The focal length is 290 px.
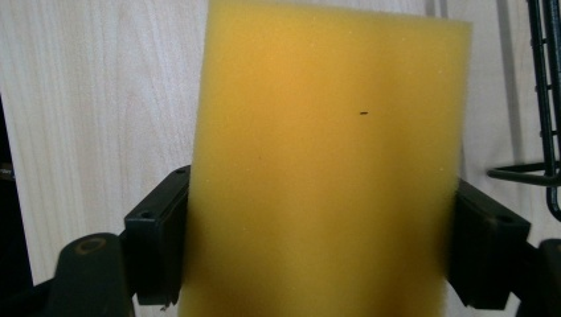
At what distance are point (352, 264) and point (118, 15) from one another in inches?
6.34

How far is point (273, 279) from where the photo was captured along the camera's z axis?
63mm

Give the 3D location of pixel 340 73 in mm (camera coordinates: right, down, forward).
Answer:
(13, -18, 62)

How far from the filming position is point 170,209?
0.065 meters

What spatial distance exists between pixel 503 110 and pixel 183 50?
0.165 m

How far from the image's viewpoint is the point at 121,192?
0.487 feet

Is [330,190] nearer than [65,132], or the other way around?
[330,190]

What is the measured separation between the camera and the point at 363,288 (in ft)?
0.205

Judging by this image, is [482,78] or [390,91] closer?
[390,91]

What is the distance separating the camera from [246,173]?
0.062m

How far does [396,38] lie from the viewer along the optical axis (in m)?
0.063

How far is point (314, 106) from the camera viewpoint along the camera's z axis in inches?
2.44

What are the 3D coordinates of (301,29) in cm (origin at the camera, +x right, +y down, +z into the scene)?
(0.5, -2.8, 6.3)

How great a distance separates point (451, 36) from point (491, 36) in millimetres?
109

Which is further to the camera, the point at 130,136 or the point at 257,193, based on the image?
the point at 130,136

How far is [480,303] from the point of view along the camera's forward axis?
6.2 cm

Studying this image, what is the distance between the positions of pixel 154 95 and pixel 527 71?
189 millimetres

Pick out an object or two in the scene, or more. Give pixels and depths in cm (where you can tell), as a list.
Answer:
- pale wooden bench (99,99): 14.7 cm
- black wire rack (545,119)
- yellow sponge (324,164): 6.2 cm
